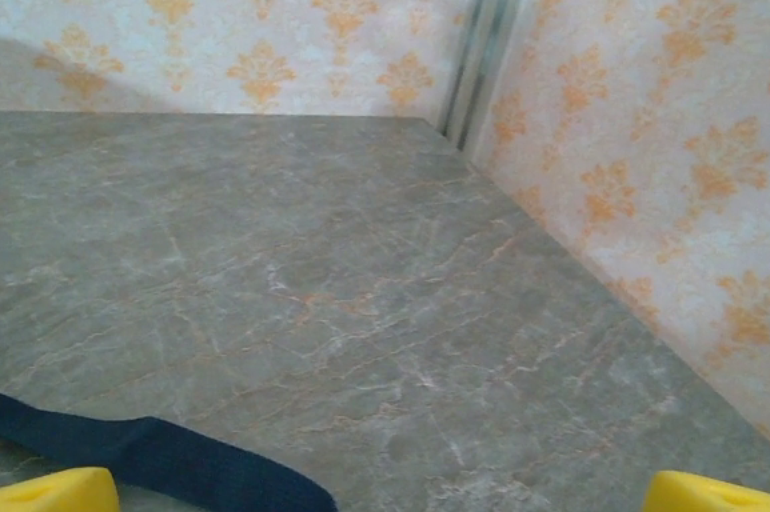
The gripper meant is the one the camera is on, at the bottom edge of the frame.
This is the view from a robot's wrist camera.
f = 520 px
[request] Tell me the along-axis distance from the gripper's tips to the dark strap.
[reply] 0.078 m.
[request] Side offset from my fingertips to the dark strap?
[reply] Left 0.084 m.
